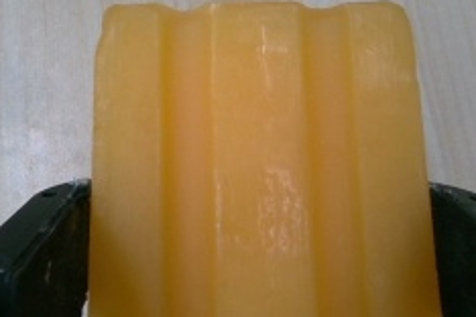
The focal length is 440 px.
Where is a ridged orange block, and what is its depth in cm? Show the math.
Position in the image: (263, 291)
Edges: (92, 209), (428, 209)
Apparent size = 428 - 92 = 336 px
Actual size ≈ 6.1 cm
Depth = focal length × actual size / apparent size = 440 × 6.1 / 336 = 8.0 cm
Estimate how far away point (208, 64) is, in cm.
9.9
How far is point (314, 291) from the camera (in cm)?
7.6
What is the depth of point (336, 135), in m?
0.097
